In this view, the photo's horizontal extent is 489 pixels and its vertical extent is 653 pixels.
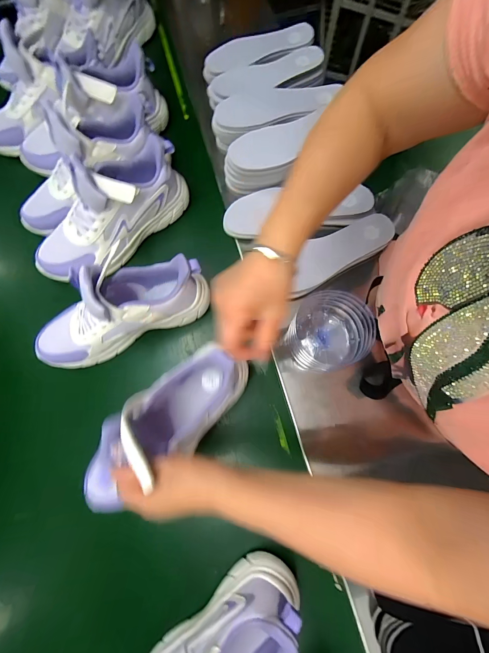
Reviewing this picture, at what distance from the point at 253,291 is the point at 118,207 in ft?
1.09

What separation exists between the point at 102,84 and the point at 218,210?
265 mm

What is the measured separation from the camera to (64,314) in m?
0.45

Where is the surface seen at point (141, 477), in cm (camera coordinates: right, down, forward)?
(-9.8, 14.3, 27.1)

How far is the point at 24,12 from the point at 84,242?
537 millimetres

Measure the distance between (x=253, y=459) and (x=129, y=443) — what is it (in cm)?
28.0

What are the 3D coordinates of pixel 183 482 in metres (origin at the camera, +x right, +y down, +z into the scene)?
(-0.058, 0.148, 0.270)

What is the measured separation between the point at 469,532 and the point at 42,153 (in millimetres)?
783

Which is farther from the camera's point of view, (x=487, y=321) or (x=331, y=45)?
(x=331, y=45)

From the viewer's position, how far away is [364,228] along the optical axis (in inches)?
18.65

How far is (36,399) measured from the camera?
0.46 m

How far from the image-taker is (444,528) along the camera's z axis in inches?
8.36

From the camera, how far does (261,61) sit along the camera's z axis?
1.852 feet

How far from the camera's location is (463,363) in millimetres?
194

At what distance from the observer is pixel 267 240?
255 mm

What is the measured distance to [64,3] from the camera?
604mm

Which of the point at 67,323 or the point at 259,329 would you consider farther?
the point at 67,323

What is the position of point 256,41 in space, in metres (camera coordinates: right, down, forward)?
(0.025, -0.577, 0.576)

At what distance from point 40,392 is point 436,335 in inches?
21.69

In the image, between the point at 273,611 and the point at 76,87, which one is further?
the point at 76,87

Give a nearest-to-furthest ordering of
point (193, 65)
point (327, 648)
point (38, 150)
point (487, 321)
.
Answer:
point (487, 321), point (327, 648), point (38, 150), point (193, 65)

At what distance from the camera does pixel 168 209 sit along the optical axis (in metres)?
0.51

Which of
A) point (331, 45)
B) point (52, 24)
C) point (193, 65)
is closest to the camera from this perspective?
point (52, 24)
